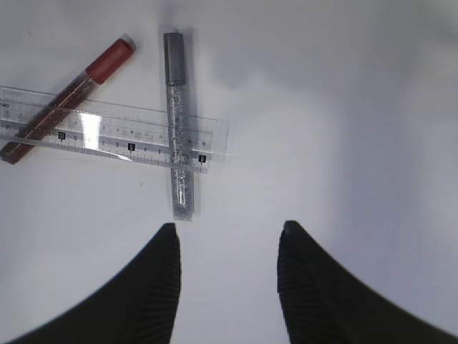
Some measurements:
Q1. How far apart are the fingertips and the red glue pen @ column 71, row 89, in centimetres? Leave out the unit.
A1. 17.6

